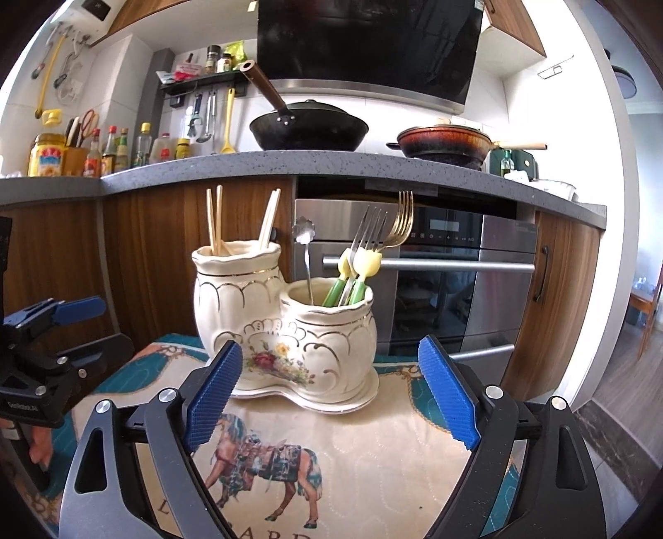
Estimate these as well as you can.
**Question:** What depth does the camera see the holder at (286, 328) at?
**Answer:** That's 19.9 cm.

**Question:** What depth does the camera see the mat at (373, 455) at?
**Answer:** That's 17.0 cm.

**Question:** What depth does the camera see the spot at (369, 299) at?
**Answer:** That's 20.5 cm.

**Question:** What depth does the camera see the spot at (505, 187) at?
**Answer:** That's 42.7 cm.

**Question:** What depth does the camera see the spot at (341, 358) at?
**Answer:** That's 19.0 cm.

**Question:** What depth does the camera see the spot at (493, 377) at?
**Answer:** That's 58.0 cm.

